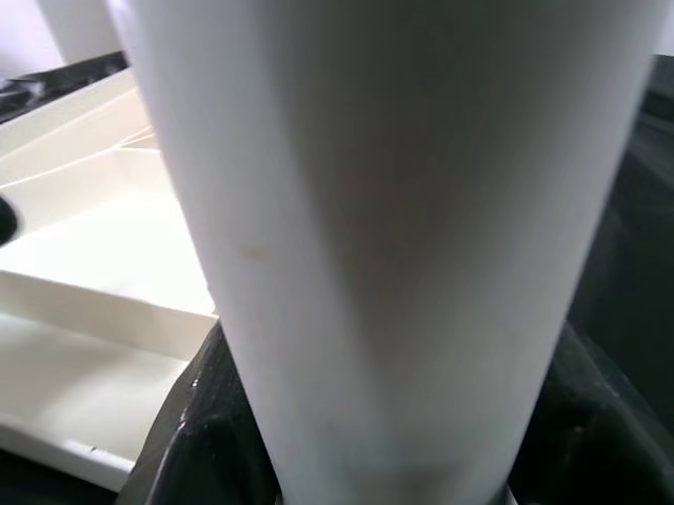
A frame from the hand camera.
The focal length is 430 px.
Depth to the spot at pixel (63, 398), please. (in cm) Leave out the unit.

19.4

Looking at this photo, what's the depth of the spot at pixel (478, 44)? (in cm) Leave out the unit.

4.1

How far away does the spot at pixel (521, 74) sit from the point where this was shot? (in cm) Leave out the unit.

4.3

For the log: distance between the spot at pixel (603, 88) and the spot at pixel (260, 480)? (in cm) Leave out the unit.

6.6

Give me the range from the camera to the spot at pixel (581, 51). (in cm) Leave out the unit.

4.3

